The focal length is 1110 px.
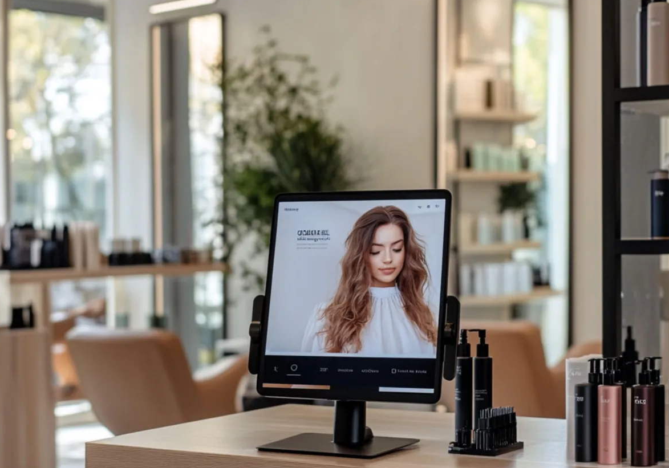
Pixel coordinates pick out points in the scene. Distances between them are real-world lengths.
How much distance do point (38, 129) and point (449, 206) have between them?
5.84m

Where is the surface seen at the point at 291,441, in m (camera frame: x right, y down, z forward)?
(-0.08, 0.39, 2.08)

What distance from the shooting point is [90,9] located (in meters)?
7.63

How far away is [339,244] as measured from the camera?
6.75 feet

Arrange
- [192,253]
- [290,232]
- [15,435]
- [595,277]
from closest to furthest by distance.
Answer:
[290,232]
[15,435]
[595,277]
[192,253]

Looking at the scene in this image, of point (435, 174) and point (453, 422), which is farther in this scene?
point (435, 174)

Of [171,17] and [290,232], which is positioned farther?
[171,17]

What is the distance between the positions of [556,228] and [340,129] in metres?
1.40

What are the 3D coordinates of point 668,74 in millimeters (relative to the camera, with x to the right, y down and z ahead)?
(742, -355, 2463)

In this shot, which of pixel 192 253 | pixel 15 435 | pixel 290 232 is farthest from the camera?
pixel 192 253

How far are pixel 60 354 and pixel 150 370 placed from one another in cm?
272

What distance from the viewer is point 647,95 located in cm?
247

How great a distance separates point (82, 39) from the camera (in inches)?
299

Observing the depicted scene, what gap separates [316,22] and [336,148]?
889 mm

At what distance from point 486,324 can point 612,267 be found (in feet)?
5.39

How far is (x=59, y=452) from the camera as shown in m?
6.42

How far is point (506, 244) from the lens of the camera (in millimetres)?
6332

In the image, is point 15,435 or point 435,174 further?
point 435,174

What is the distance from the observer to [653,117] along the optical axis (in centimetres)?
262

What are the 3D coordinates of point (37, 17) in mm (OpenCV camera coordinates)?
(-1976, -1441, 7381)

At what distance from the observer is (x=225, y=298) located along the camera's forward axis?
24.6 feet

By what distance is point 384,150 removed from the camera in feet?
21.5

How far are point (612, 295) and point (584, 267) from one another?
3685 mm
